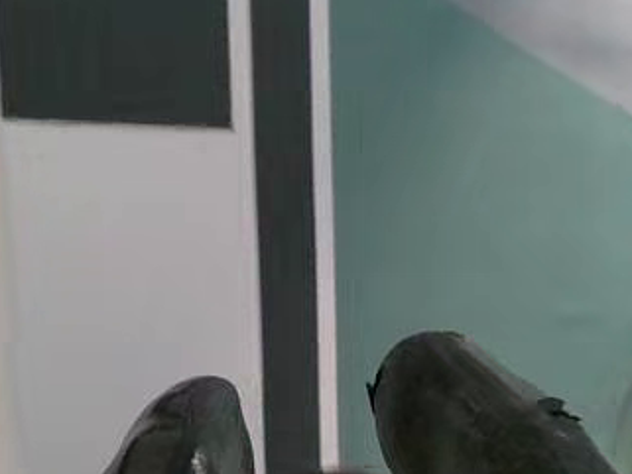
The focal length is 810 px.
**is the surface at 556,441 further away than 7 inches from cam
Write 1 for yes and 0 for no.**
0

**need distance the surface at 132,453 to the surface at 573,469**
1.6 inches

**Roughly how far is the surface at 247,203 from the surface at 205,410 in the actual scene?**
28.1 inches

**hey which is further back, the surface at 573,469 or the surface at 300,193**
the surface at 300,193

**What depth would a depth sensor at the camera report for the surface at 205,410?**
3.4 inches

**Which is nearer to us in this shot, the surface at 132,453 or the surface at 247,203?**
the surface at 132,453

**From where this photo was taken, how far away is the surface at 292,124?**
32.7 inches

